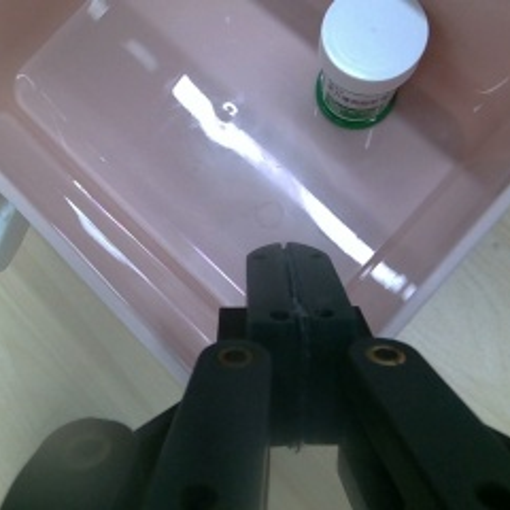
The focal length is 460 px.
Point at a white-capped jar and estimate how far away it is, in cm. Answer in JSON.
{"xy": [375, 35], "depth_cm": 17.7}
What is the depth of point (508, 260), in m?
0.22
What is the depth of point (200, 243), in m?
0.23
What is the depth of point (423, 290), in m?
0.08
